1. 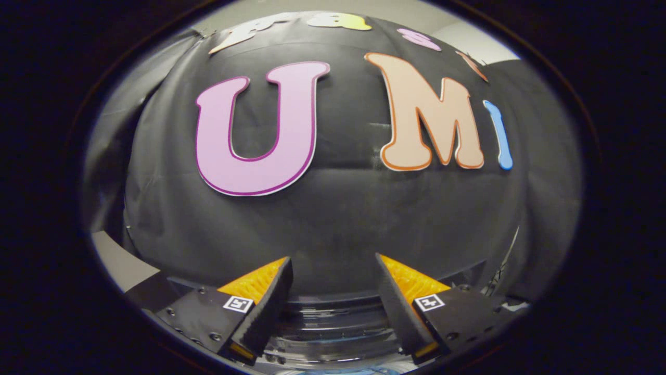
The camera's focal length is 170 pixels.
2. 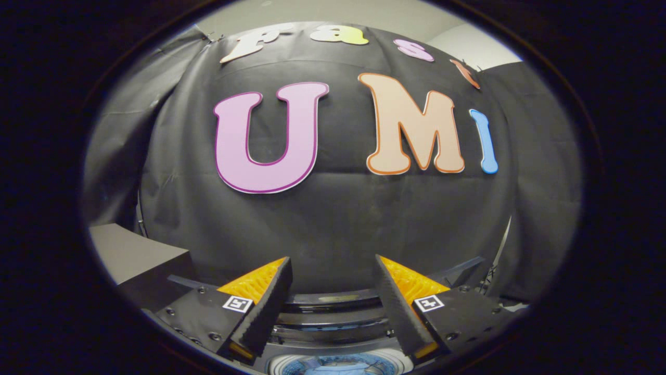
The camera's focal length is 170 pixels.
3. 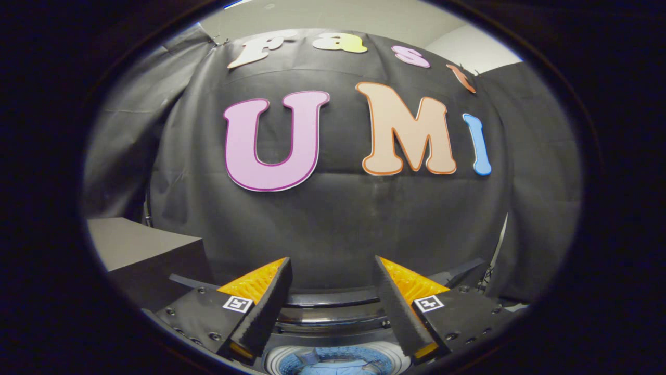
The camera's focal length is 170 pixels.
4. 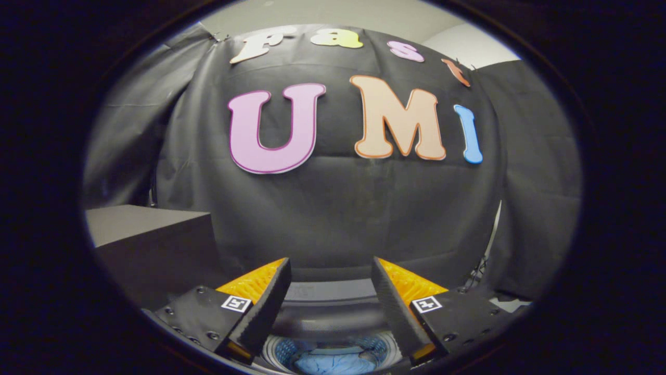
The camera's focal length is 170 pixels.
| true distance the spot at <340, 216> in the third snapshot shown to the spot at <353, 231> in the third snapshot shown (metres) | 0.05 |
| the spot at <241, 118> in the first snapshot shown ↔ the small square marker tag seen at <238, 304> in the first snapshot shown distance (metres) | 0.35 |
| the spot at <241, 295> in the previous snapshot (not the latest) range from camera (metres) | 0.07 |
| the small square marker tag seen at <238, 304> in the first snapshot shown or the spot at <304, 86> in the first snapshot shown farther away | spot at <304, 86> in the first snapshot shown |
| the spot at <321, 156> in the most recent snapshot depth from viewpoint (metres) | 0.43 |
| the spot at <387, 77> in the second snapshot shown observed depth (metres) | 0.33 |
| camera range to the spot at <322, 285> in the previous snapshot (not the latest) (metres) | 0.42 |
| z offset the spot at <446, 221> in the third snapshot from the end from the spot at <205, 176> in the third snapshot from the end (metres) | 0.06 |
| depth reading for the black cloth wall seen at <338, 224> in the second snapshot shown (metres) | 0.37 |
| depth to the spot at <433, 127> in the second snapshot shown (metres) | 0.36 |
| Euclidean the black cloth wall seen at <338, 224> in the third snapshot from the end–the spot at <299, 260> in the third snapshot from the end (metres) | 0.14 |
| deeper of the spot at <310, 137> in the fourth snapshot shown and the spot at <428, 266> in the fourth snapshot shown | spot at <428, 266> in the fourth snapshot shown |
